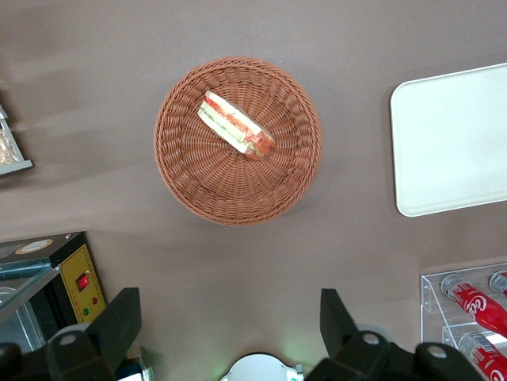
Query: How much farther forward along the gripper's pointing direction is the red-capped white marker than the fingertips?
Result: The camera can't see the red-capped white marker from here.
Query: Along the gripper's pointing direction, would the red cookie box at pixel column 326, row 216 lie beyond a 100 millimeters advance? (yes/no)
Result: I can't see the red cookie box here.
